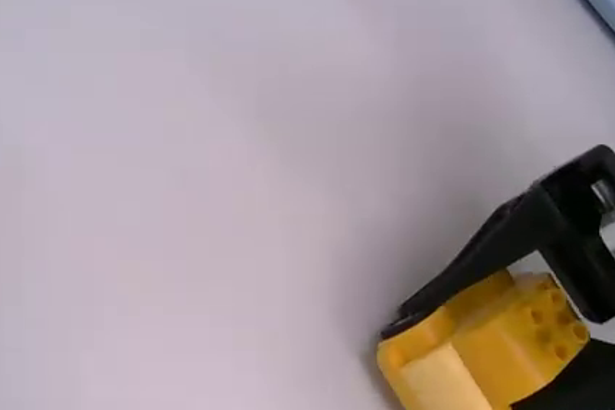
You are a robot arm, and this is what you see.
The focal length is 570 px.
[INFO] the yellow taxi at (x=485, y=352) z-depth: 22.1 centimetres
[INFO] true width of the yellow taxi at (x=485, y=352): 5.0 centimetres
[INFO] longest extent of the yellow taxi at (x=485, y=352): 7.8 centimetres
